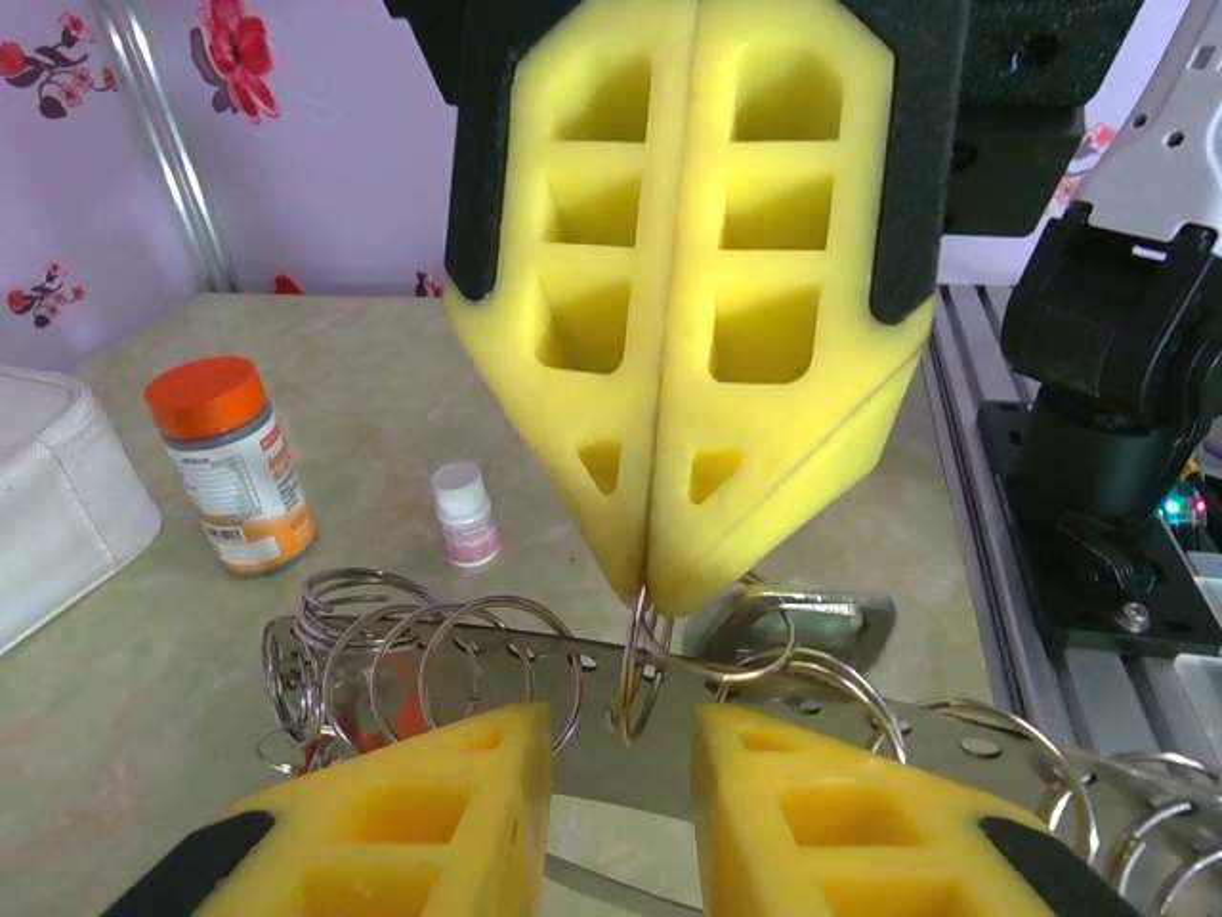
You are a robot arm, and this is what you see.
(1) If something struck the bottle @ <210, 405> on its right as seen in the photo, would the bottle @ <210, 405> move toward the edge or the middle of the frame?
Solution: The edge
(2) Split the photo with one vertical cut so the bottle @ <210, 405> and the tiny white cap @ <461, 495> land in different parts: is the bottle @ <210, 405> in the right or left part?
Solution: Left
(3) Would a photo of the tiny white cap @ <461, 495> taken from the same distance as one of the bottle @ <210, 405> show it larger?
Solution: No
